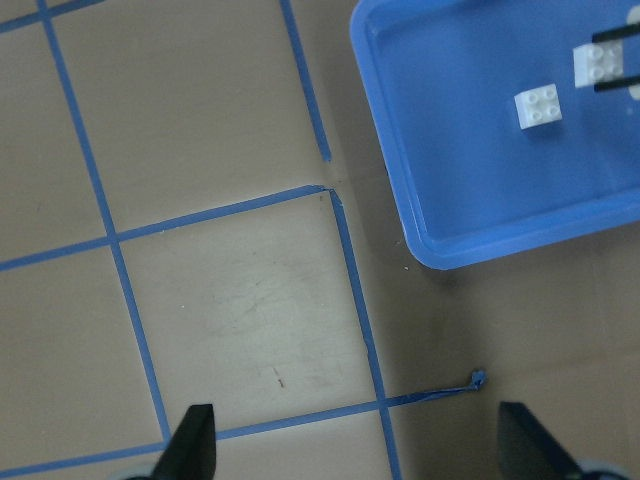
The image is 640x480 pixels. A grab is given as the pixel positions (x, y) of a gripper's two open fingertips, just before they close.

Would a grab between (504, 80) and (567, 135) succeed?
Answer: Yes

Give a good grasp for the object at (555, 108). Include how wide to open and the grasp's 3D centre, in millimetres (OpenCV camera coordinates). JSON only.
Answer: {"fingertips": [[506, 113], [564, 102]], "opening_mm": 57, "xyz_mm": [206, -128, 451]}

